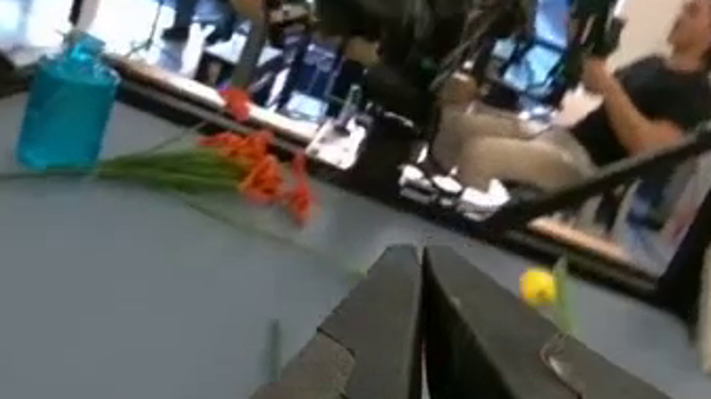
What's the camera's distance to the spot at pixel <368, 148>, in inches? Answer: 29.9 in
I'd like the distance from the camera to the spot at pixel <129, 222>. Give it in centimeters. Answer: 52.0 cm
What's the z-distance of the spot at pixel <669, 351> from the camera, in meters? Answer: 0.669 m
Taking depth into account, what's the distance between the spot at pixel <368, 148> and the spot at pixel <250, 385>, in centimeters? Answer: 40.1 cm
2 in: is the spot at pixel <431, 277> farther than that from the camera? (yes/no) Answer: Yes
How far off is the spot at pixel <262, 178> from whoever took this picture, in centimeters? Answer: 64.4 cm
